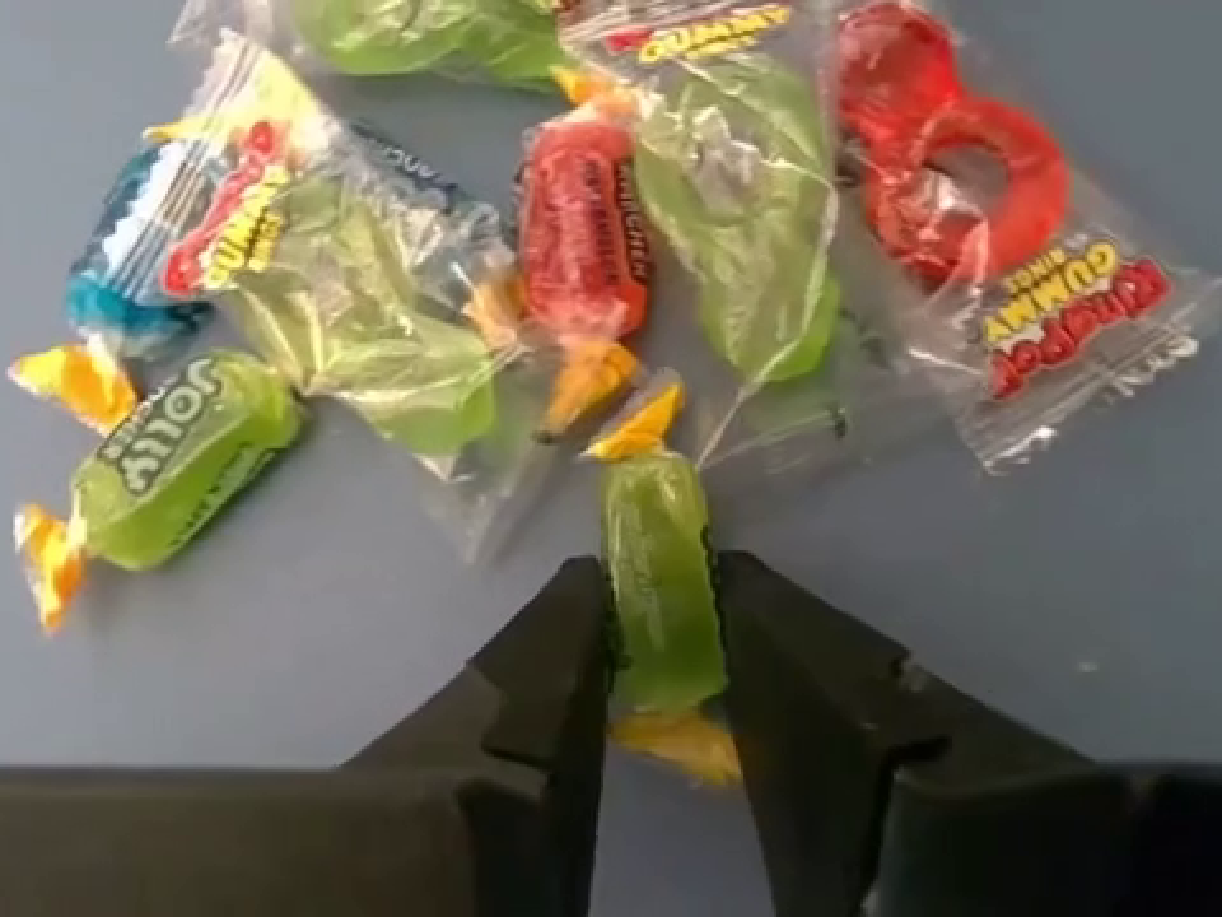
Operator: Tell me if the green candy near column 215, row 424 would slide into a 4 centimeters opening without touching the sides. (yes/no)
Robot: yes
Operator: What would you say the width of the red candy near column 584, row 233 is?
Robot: roughly 1.7 centimeters
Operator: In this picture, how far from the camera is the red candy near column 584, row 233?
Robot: roughly 10.9 centimeters
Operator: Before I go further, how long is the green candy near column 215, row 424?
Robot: roughly 3.4 centimeters
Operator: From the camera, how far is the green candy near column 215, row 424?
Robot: roughly 11.2 centimeters
